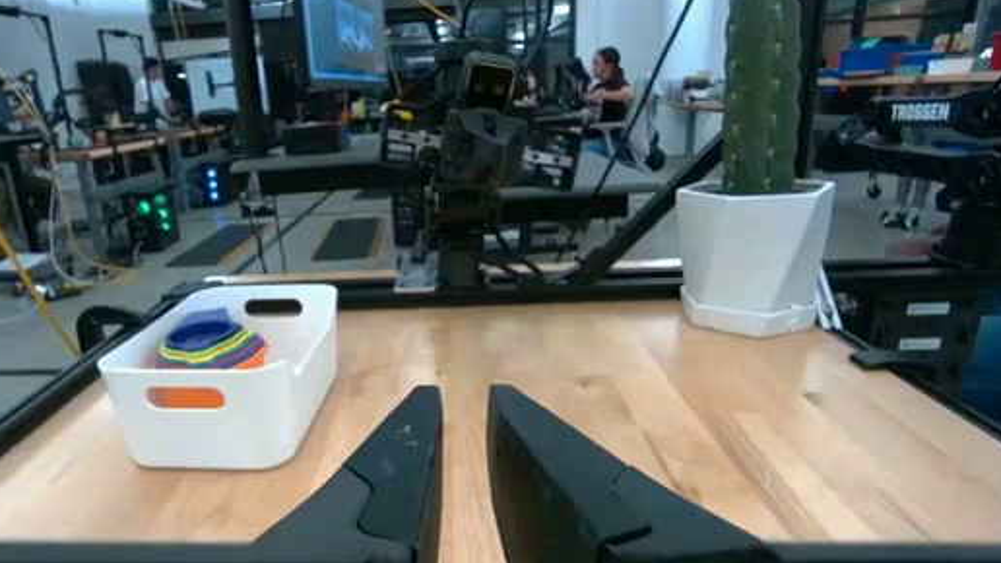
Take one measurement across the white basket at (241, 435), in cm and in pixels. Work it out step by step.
Real size ≈ 17.2 cm
Edge pixels: (103, 377), (332, 377)
Size in the image = 332 - 103 = 229 px
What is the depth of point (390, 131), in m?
0.572
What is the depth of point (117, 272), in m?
4.177
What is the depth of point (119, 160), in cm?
482.8
